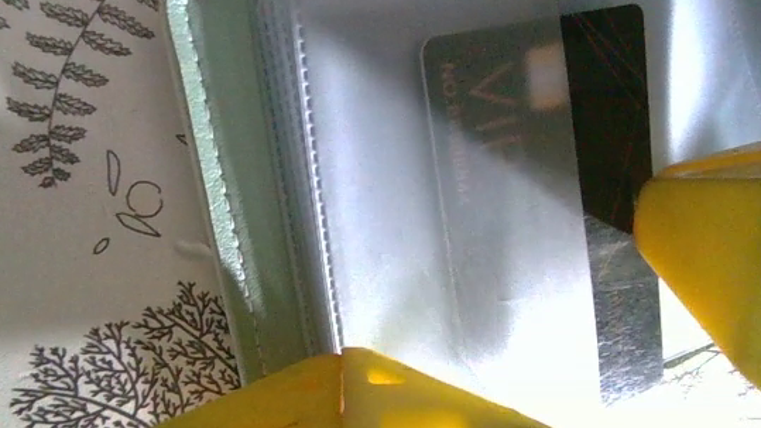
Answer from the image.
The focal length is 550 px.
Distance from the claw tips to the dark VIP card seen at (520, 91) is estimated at 6 centimetres.
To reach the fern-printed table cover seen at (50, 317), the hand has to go left.
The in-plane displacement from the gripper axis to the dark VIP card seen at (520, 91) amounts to 3 centimetres to the right and 4 centimetres up.
